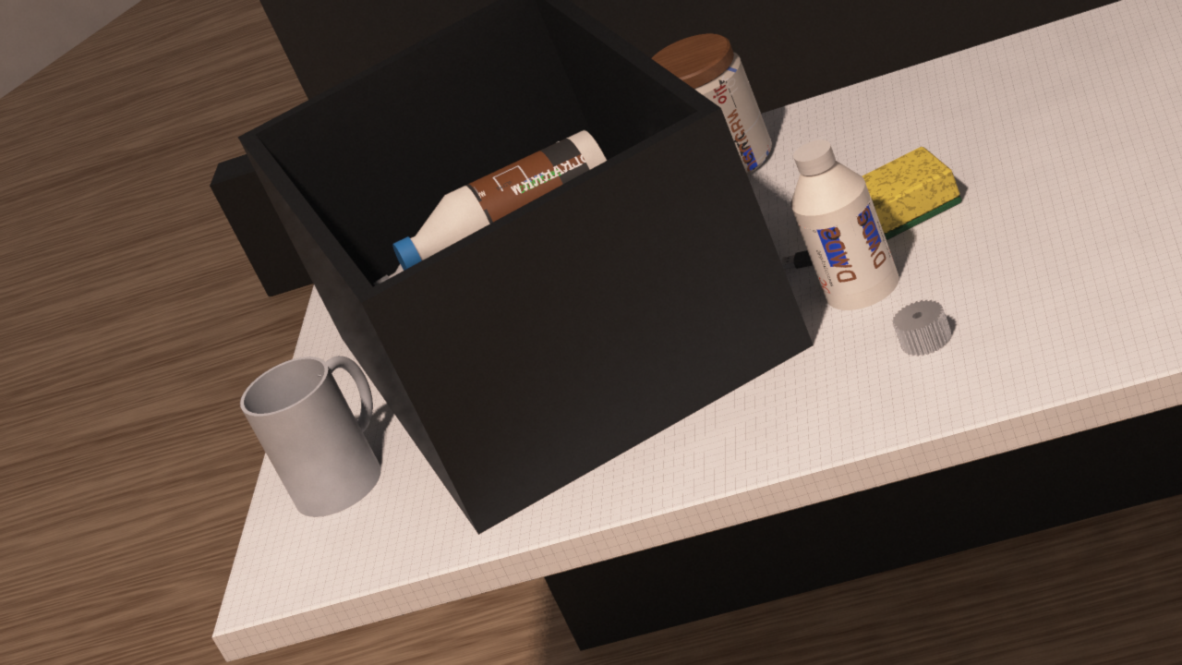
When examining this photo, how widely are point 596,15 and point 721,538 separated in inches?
26.63

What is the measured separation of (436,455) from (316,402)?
130 millimetres

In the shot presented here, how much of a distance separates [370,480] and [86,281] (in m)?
2.484

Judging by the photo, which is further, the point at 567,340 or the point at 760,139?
the point at 760,139

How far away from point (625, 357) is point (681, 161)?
0.158m

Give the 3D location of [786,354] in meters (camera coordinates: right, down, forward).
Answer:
(0.152, 0.017, 1.767)

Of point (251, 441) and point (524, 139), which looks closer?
point (524, 139)

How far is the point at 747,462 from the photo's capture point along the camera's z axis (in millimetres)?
1676

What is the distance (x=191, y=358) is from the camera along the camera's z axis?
3.774m

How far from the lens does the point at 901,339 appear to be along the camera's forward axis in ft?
5.610

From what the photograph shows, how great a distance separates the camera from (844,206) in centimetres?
174.5

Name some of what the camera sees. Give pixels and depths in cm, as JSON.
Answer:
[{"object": "bottle", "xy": [841, 230], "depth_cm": 175.4}, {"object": "gear", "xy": [922, 328], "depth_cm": 169.4}]

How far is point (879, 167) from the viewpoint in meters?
1.897

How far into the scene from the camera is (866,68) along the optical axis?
2309 millimetres

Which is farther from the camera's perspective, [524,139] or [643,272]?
[524,139]

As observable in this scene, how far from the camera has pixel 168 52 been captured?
5.062 metres

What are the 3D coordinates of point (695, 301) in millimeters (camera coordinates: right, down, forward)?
(79, -23, 1719)

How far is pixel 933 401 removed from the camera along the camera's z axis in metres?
1.653
